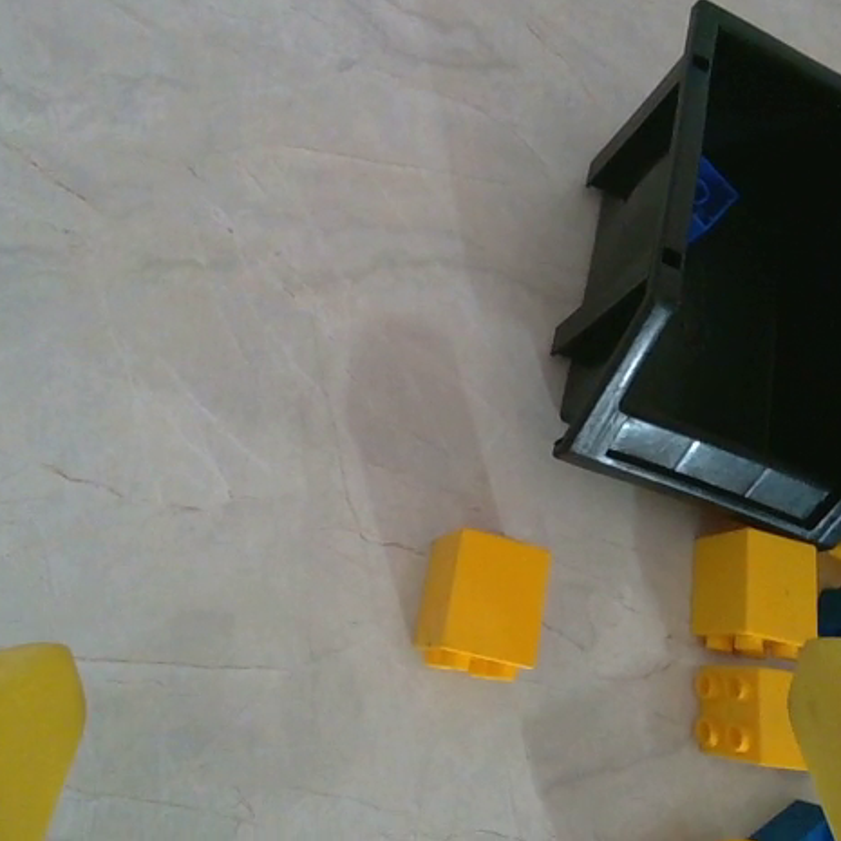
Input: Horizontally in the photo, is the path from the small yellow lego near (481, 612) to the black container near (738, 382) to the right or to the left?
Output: right
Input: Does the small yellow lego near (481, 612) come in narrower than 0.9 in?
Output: no
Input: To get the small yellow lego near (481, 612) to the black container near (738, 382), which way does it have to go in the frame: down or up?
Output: up
